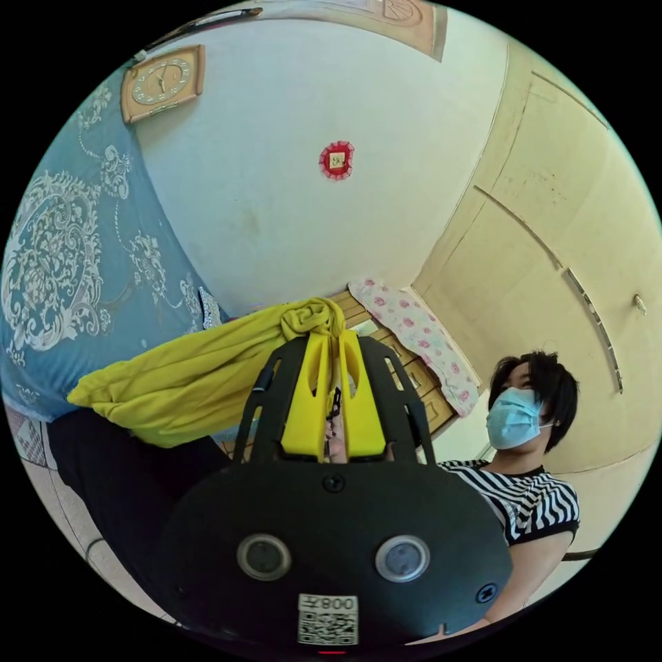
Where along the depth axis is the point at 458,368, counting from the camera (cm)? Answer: It's 174.7 cm away.
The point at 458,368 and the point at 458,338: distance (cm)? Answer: Straight line: 95.8 cm.
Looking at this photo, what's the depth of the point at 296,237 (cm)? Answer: About 131.8 cm.
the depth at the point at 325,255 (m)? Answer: Close to 1.618 m.
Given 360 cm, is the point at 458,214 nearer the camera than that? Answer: yes
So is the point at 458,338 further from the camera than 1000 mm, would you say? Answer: yes
